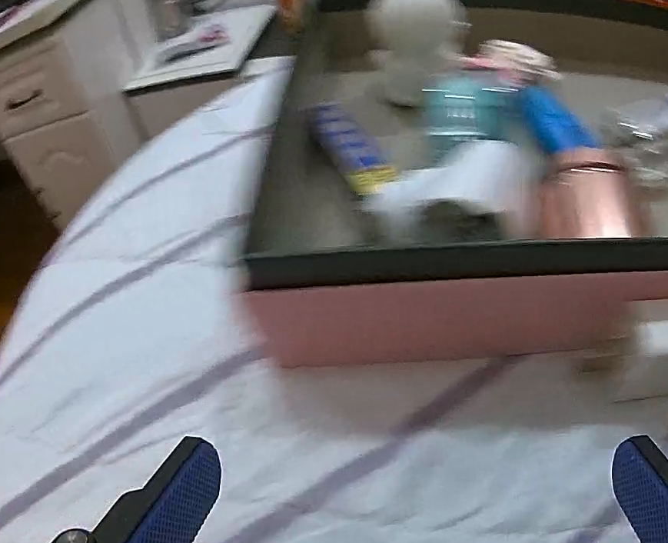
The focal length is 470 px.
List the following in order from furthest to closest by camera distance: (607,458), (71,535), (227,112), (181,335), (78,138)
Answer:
1. (78,138)
2. (227,112)
3. (181,335)
4. (607,458)
5. (71,535)

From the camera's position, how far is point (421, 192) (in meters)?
0.15

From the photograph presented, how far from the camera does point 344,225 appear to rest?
205 mm

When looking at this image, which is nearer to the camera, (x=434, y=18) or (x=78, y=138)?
(x=434, y=18)

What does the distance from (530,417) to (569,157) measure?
0.10 metres

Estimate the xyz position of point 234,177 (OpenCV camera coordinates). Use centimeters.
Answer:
(-5.3, -4.9, 24.2)

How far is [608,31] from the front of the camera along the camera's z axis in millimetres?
260

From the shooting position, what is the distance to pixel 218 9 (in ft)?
3.85

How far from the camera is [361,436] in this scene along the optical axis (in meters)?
0.15

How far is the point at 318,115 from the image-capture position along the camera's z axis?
8.92 inches

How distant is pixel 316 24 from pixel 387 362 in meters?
0.21

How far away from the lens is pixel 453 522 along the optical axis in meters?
0.12

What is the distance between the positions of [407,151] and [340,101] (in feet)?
0.21

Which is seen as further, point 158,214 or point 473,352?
point 158,214

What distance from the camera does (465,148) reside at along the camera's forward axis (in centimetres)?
16.1

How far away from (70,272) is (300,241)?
4.97 inches

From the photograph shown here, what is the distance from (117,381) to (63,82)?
0.90 m

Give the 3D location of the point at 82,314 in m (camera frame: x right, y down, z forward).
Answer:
(-0.118, 0.017, 0.198)

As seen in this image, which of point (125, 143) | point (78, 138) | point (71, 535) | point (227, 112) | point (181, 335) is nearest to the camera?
point (71, 535)

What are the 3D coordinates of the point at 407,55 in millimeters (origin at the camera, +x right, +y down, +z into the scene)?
(35, -115, 231)

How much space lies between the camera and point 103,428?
0.528 feet

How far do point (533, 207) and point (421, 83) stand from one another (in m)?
0.12

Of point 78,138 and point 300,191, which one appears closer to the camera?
point 300,191
